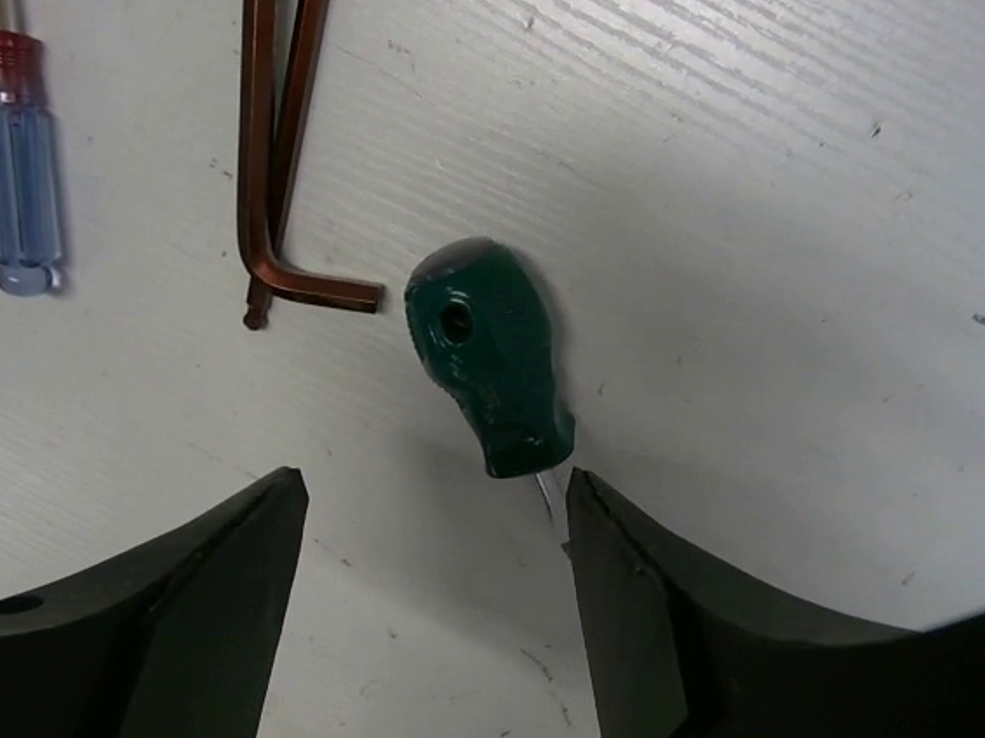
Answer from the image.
(1) Nudging the hex key located at <267, 164> so it sits nearer the image's vertical centre line means moving it which way, left or right?
Solution: Right.
(2) If this shot were printed on clear film and looked at from the back, would the hex key located at <267, 164> appear on the left or right of the blue screwdriver located at <13, 119>?
Solution: Left.
(3) Which image direction, right or left, takes a centred tool away from the blue screwdriver located at <13, 119>?
Solution: Right.
